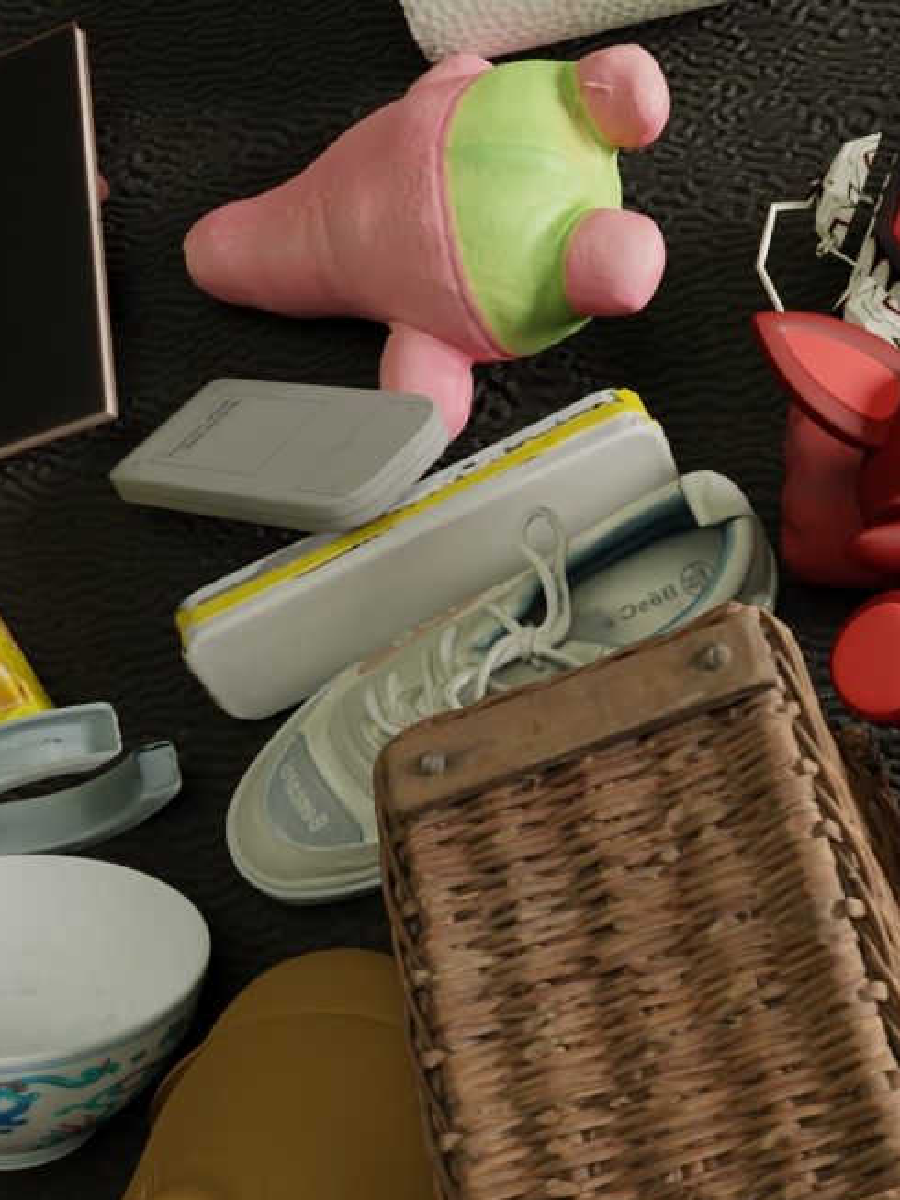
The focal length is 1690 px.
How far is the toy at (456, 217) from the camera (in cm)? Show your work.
Edges: (242, 306), (640, 46)
Physical span ≈ 20.3 cm
Apparent span = √((640 - 242)² + (306 - 46)²) = 475 px
Distance from the camera = focal length × physical span / apparent span = 1690 × 20.3 / 475 = 72.2 cm
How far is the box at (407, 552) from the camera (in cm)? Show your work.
Edges: (187, 670), (664, 432)
Physical span ≈ 21.3 cm
Apparent span = √((664 - 187)² + (670 - 432)²) = 533 px
Distance from the camera = focal length × physical span / apparent span = 1690 × 21.3 / 533 = 67.5 cm
